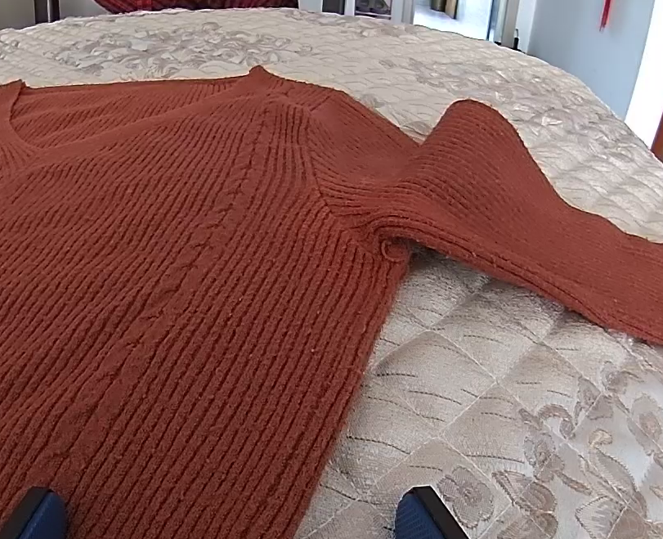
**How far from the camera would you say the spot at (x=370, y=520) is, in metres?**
0.112 m

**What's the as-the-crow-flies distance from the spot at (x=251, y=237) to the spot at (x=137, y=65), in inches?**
11.2 in

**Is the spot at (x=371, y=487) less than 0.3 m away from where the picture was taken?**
Yep

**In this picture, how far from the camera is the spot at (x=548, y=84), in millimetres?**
450 mm

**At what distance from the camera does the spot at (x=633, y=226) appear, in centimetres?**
25.1 cm

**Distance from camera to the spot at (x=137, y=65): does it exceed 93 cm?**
Nope

